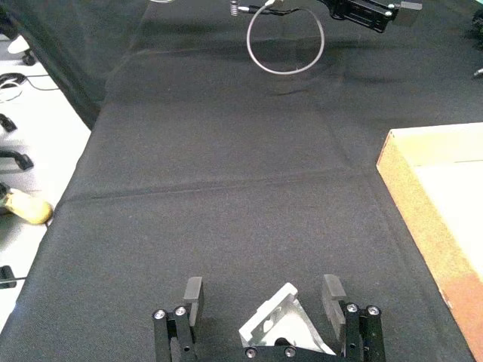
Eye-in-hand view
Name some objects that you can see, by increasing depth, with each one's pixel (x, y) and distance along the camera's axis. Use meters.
- silver metal bracket: [282, 316]; 0.167 m
- cardboard box: [433, 176]; 0.252 m
- yellow handle tool: [35, 210]; 1.084 m

